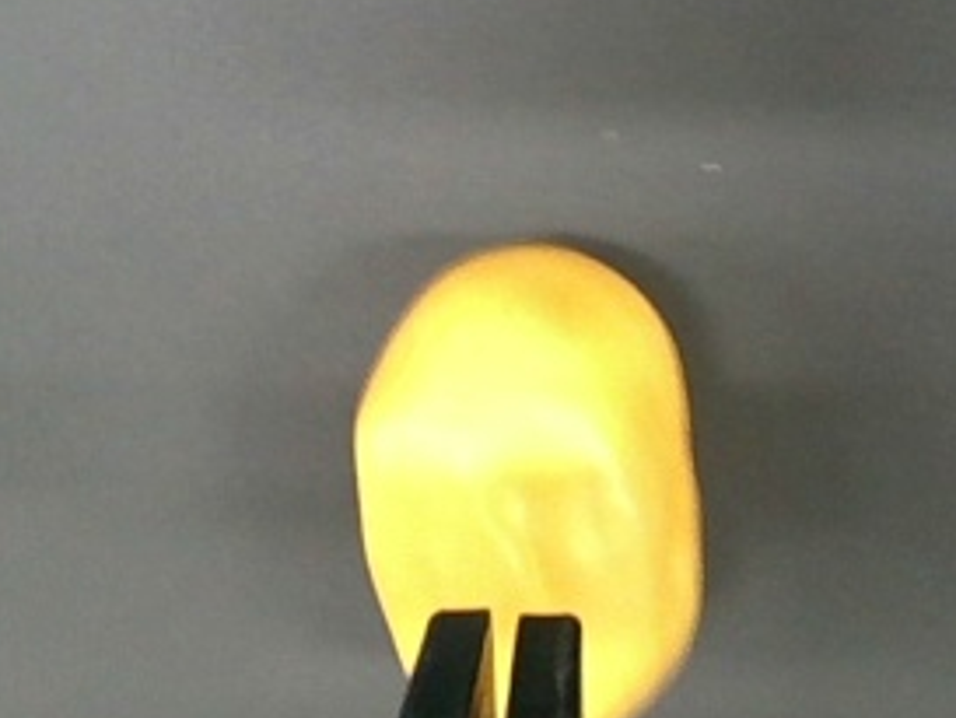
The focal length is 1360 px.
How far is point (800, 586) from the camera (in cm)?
28.0
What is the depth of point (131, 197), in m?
0.254
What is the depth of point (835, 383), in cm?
26.5
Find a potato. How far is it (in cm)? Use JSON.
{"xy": [530, 478], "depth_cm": 20.6}
